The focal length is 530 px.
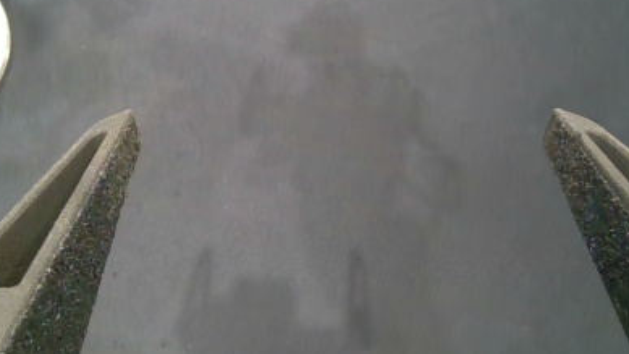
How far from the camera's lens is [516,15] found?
1.408 feet

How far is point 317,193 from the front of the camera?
0.388 m

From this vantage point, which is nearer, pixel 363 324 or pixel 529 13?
pixel 363 324

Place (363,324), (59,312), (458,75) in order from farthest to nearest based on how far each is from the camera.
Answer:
1. (458,75)
2. (363,324)
3. (59,312)

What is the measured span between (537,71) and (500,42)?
0.124 feet

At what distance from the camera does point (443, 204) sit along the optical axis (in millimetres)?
399

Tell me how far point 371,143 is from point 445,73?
0.275 feet

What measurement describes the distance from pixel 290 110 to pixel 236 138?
45 mm

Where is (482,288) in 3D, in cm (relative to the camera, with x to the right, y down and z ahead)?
(12.3, 8.1, 39.4)

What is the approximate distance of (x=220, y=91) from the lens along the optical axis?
0.390m

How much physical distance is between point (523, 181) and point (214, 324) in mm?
253

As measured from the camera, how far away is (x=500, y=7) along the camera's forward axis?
0.428 metres

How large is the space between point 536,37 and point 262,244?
0.276m

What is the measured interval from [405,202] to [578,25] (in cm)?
21.3

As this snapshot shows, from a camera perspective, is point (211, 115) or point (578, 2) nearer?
point (211, 115)

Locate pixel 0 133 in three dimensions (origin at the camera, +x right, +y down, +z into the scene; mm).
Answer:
(-225, -31, 365)

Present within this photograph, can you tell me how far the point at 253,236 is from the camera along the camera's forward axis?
0.378 metres

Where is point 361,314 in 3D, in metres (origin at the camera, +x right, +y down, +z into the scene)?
(0.033, 0.097, 0.380)

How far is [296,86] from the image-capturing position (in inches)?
15.65

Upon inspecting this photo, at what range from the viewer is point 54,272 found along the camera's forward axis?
8.0 centimetres

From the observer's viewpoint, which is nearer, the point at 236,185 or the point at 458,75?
the point at 236,185

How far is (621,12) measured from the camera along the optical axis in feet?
1.449

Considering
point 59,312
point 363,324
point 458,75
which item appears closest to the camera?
point 59,312
